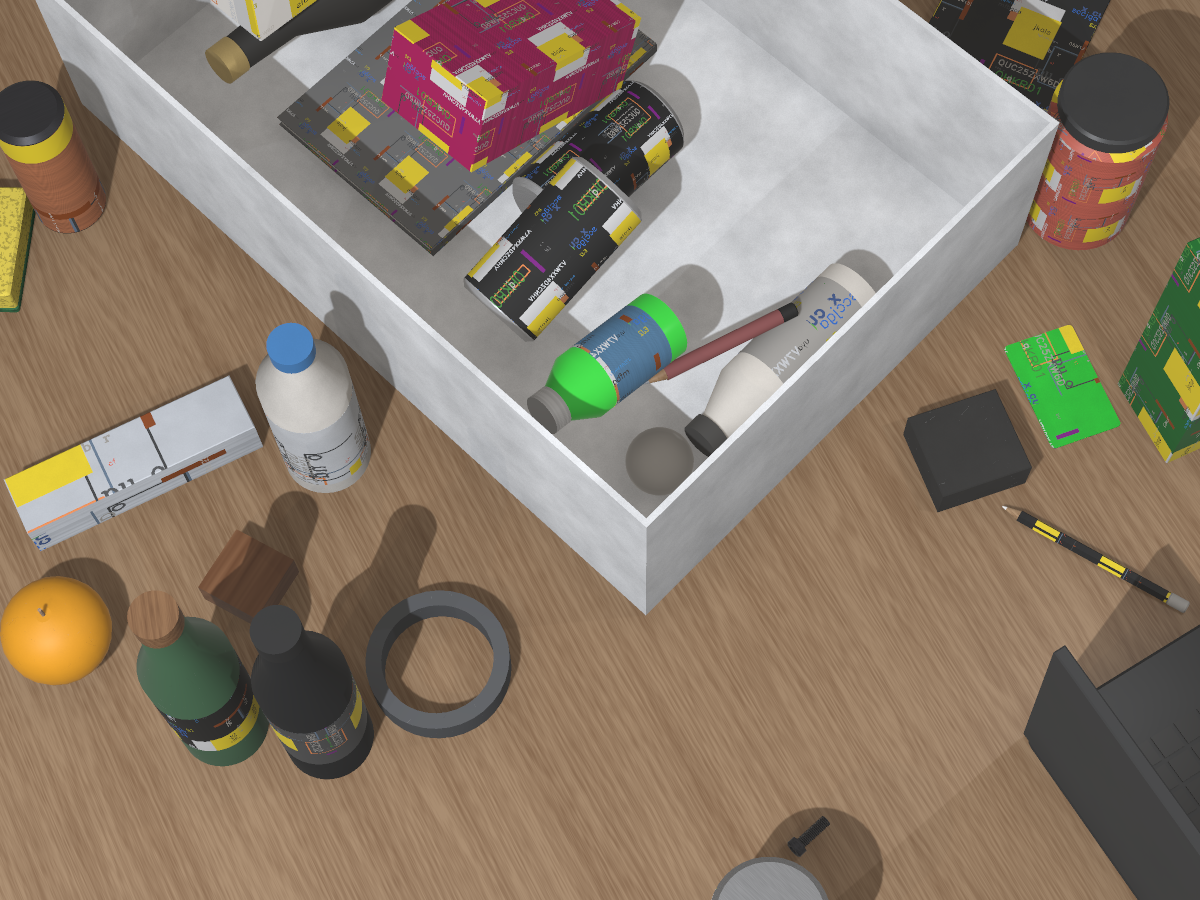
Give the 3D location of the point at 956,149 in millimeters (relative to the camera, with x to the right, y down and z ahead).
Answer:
(257, -217, 1531)

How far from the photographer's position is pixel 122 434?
1.485 meters

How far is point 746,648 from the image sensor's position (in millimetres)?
1454

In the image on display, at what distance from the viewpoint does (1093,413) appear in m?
1.517

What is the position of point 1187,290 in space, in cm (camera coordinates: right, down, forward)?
(37.6, -10.2, 135.7)

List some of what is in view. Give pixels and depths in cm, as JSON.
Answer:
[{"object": "bottle", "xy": [309, 695], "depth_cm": 127.9}, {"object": "block", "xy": [248, 577], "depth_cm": 145.4}]

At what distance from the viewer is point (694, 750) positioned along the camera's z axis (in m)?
1.426

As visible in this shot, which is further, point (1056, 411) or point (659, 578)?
point (1056, 411)

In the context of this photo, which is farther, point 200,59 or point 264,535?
point 200,59

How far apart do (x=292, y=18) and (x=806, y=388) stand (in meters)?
0.499

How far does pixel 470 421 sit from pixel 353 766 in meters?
0.245

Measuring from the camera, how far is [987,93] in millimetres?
1447

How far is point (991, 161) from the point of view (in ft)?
4.942

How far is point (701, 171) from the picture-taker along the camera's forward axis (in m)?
1.598

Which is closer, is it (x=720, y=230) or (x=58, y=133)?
(x=58, y=133)

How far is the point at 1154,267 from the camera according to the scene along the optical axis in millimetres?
1562

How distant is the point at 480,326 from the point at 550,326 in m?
0.051

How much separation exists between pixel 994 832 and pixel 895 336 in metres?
0.343
